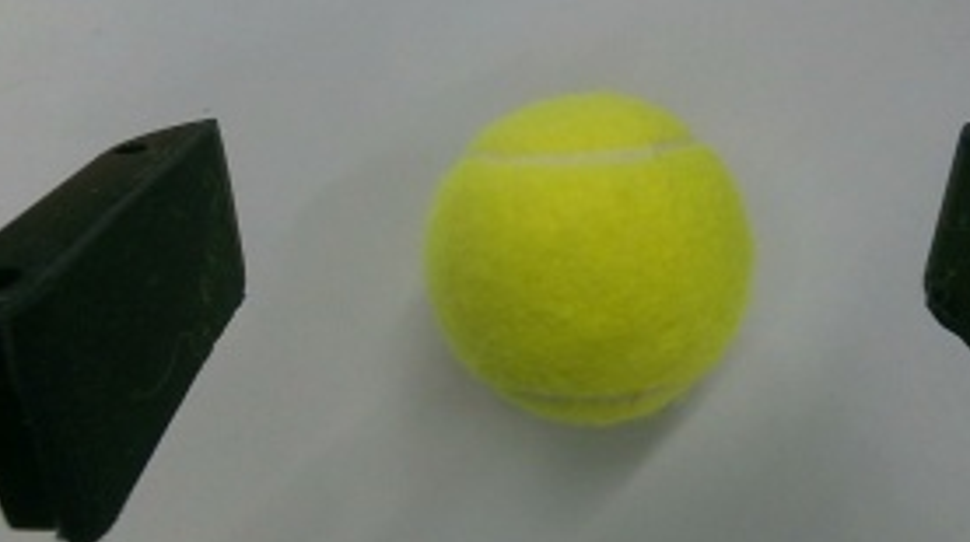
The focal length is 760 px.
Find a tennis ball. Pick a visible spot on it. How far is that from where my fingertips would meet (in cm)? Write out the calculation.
Where the fingertips would meet: pixel (569, 187), depth ~ 10.8 cm
Tennis ball: pixel (590, 239), depth ~ 12.7 cm
Forward = object depth - fingertip depth = 12.7 - 10.8 = 1.9 cm
Right of the fingertips ~ 0.4 cm
Down from the fingertips ~ 0.8 cm
Distance = sqrt(forward**2 + right**2 + down**2) = sqrt(1.9**2 + 0.4**2 + 0.8**2) = 2.1 cm
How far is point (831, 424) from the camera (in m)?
0.18
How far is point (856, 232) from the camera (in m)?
0.20
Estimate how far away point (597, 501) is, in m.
0.17
